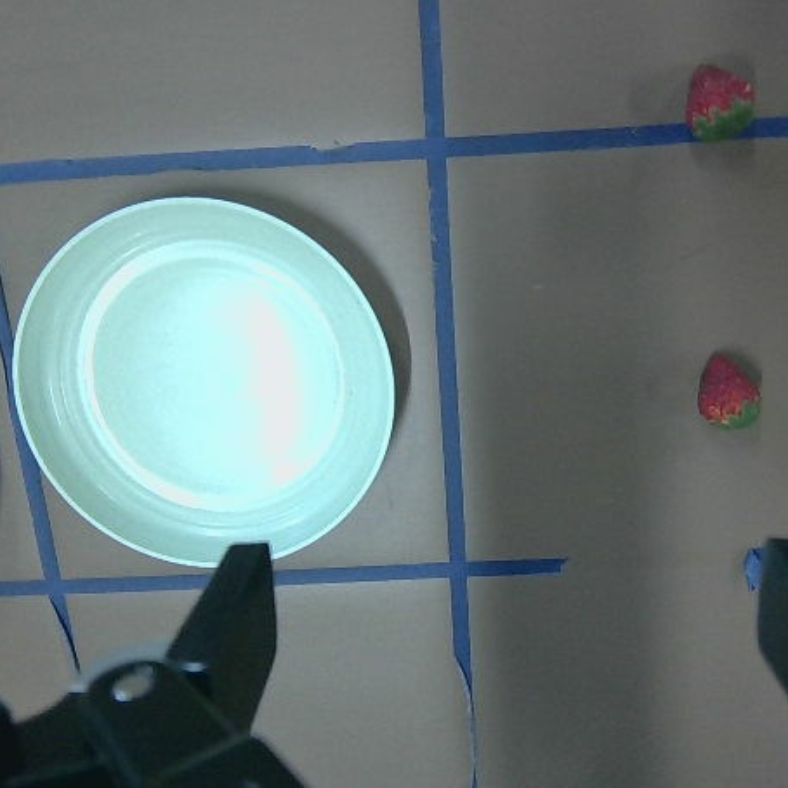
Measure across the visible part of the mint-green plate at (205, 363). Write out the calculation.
Physical size ≈ 19.5 cm
Edge pixels: (17, 405), (387, 354)
Size in pixels = √((387 − 17)² + (405 − 354)²) = 373 px
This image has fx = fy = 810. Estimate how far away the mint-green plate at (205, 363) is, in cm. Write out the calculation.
Depth = focal length × physical size / size in pixels = 810 × 19.5 / 373 = 42.3 cm
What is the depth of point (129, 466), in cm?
44.8
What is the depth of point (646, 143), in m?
0.41
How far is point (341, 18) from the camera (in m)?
0.39
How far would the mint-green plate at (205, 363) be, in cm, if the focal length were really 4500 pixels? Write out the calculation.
Depth = focal length × physical size / size in pixels = 4500 × 19.5 / 373 = 235.3 cm
